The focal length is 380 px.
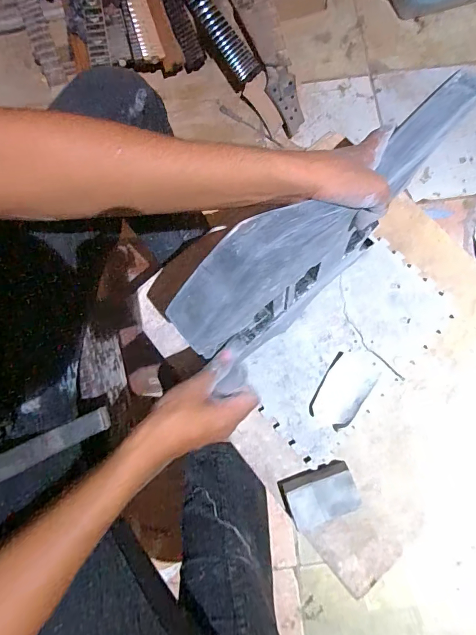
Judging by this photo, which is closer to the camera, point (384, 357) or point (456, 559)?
point (384, 357)

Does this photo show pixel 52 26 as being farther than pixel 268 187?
Yes

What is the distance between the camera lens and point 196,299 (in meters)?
0.31

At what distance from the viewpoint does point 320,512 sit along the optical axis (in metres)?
0.54

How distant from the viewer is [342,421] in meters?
0.55

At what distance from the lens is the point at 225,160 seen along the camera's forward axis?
0.877 ft

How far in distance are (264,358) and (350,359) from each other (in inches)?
4.85

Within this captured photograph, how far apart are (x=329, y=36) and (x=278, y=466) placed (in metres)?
1.07

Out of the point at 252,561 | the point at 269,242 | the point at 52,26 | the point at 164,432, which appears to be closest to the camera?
the point at 269,242

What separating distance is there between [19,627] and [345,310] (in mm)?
451

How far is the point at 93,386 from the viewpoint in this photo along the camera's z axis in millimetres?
555

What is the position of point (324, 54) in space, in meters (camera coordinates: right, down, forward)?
(0.250, -0.752, 0.919)

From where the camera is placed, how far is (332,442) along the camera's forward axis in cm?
56.2

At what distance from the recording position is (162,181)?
264 mm

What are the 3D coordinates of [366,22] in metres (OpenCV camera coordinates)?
(0.379, -0.866, 0.917)

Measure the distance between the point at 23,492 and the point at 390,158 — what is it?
19.15 inches

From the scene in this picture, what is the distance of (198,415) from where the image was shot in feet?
1.38

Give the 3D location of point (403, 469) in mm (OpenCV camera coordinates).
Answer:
(231, 193, 567)

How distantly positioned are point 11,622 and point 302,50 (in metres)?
1.17

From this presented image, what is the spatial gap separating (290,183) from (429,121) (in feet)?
0.58

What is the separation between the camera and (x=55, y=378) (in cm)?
45.4

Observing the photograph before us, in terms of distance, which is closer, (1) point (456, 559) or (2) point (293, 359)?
(2) point (293, 359)

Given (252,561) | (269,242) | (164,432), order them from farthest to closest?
(252,561), (164,432), (269,242)
